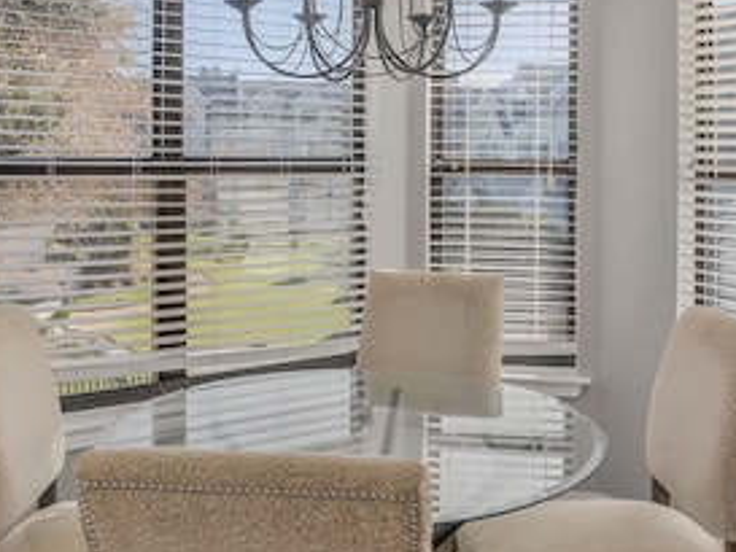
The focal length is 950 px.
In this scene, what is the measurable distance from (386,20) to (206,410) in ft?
5.95

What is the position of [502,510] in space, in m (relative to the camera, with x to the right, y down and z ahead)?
(0.26, 0.45, 1.85)

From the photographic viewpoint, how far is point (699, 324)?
239 cm

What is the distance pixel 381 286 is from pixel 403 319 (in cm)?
13

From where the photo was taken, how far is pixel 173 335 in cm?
332

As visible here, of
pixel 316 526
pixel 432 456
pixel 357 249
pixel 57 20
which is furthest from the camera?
pixel 357 249

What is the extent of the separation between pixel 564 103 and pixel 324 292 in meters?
1.18

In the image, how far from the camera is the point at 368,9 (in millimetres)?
2059

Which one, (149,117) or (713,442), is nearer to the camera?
(713,442)

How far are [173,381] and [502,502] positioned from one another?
1.71m

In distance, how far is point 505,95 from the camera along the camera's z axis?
366 cm

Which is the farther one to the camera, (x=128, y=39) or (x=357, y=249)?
(x=357, y=249)

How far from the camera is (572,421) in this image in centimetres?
244

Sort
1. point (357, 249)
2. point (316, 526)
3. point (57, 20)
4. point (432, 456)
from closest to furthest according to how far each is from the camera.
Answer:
point (316, 526) → point (432, 456) → point (57, 20) → point (357, 249)

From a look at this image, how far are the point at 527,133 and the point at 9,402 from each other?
2.19 meters

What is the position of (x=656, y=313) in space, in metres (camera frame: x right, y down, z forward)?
(1.07, 0.14, 3.49)

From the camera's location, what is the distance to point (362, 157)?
367cm

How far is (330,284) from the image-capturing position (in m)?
3.64

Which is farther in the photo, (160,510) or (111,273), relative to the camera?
(111,273)

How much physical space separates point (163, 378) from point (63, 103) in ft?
3.19

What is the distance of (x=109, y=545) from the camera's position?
137 centimetres

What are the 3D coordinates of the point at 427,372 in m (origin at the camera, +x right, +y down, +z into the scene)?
(0.19, 0.30, 3.01)

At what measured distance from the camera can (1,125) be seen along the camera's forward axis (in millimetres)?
2942
